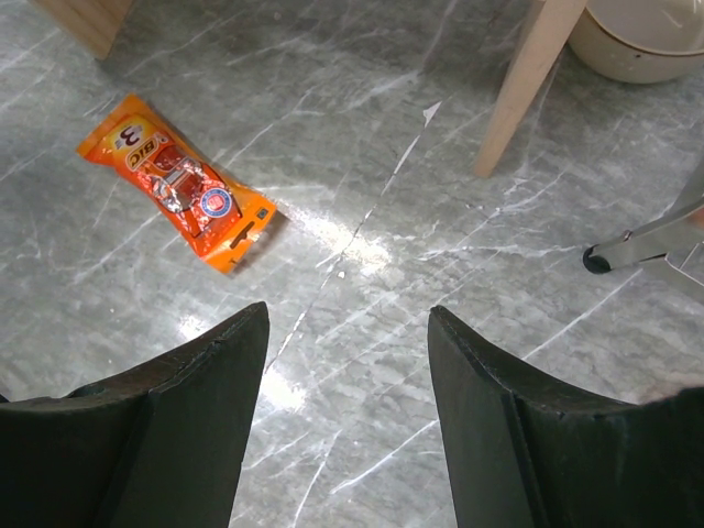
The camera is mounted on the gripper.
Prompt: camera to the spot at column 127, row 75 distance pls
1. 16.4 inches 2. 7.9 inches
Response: 1.

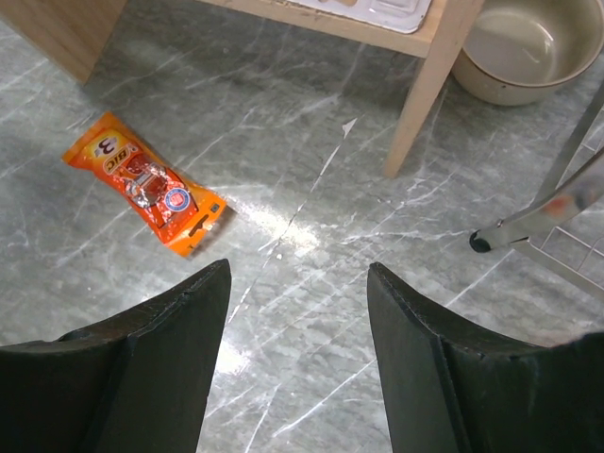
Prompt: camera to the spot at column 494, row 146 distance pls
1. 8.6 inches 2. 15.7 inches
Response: 2.

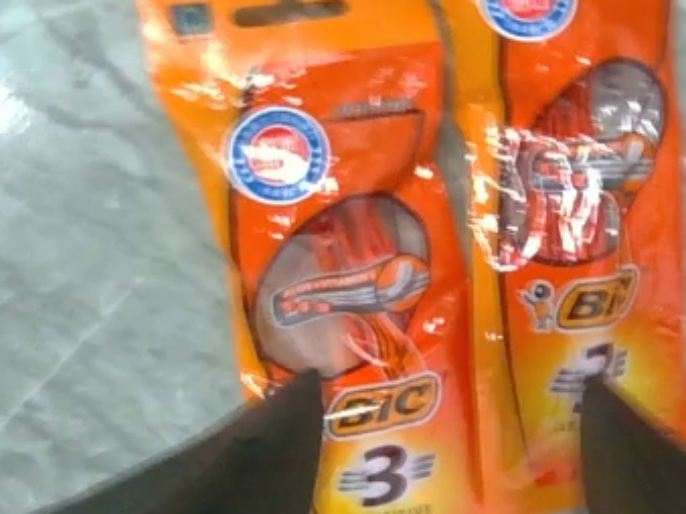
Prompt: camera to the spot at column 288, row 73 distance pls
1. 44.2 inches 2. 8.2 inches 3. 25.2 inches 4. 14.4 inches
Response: 2.

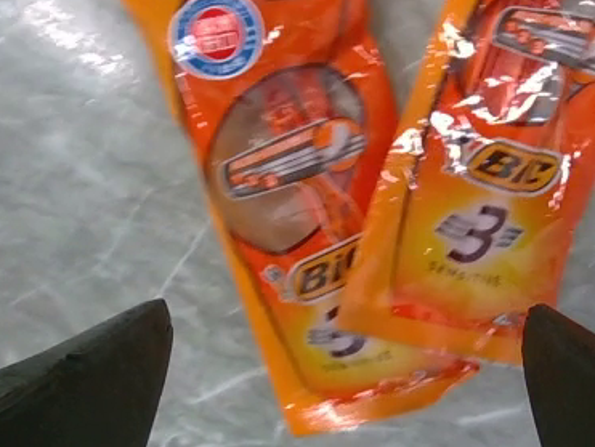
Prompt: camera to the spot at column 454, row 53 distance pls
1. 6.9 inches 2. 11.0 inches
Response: 1.

